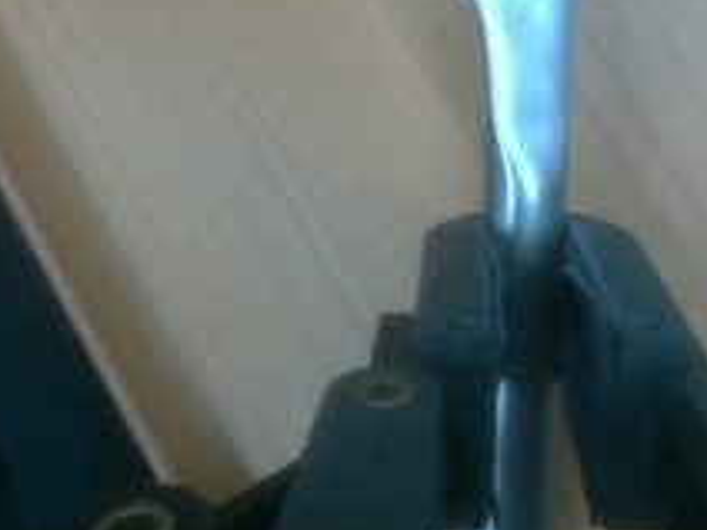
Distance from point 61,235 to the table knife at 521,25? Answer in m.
0.110 m

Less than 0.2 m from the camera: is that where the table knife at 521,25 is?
Yes

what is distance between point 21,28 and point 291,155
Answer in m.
0.065 m

